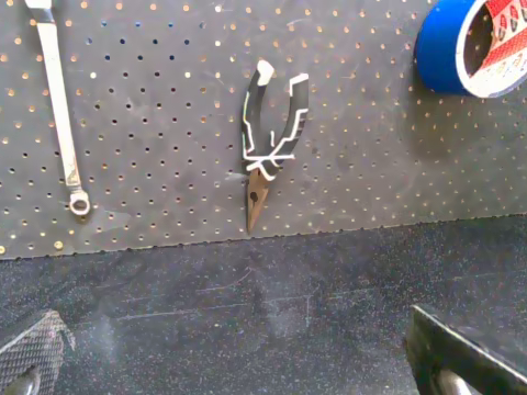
Compared with the jaws, the tape roll at 460,71 is off to the right.
With the gripper as reference, the pliers at 268,149 sits to the right.
Lining my fingers up with the wrench at 48,31 takes a sideways move of 148 millimetres to the left.
The axial distance from the jaws to the wrench at 48,31 is 216 millimetres.
